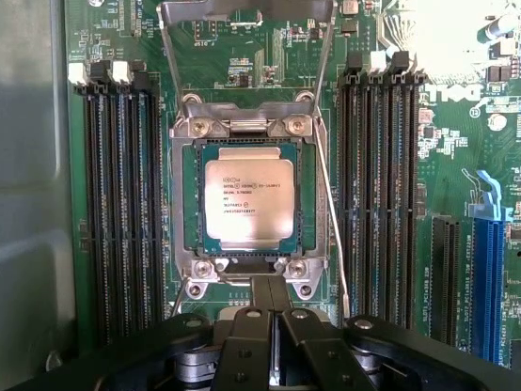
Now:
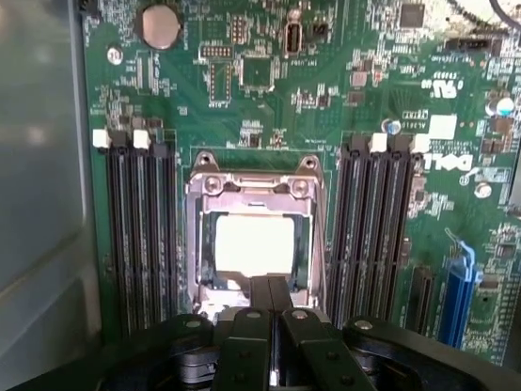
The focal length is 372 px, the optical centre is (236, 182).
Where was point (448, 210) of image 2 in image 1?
[462, 147]
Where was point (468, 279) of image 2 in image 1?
[498, 218]
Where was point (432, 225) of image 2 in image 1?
[446, 165]
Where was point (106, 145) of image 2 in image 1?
[83, 80]
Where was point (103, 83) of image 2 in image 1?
[84, 27]
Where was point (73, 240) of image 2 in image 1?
[43, 190]
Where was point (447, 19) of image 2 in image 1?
out of view
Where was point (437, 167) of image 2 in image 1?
[444, 99]
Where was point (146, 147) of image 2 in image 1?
[126, 81]
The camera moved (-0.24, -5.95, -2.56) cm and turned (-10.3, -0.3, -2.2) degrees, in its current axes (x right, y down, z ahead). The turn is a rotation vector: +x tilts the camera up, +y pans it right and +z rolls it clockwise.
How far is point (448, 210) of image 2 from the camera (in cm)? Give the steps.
In image 1: (462, 147)
Lens distortion: small
With the camera's turn undone = (462, 147) rotated by (10.3, 0.3, 2.2) degrees = (474, 87)
Disparity in y = 87 - 210 = -123 px
Pixels from centre = 87 - 182 = -95 px
Depth = (focal length × move down - pixels from centre × move ahead) / disparity = (372 × (-5.95) - (-95) × (-2.56)) / (-123) = (-2213.4 - 243.2) / (-123) = -2456.6 / (-123) = 20.0 cm
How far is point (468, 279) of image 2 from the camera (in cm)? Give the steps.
In image 1: (498, 218)
Lens distortion: small
With the camera's turn undone = (498, 218) rotated by (10.3, 0.3, 2.2) degrees = (500, 161)
Disparity in y = 161 - 279 = -118 px
Pixels from centre = 161 - 182 = -21 px
Depth = (focal length × move down - pixels from centre × move ahead) / disparity = (372 × (-5.95) - (-21) × (-2.56)) / (-118) = (-2213.4 - 53.76) / (-118) = -2267.16 / (-118) = 19.2 cm
